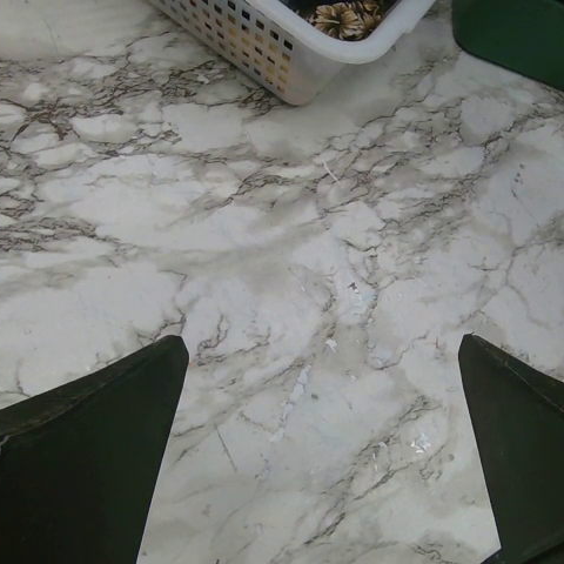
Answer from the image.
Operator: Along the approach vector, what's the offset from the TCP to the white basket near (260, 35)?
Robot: About 9 in, forward only.
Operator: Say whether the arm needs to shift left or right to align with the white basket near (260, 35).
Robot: Left, judging by the image.
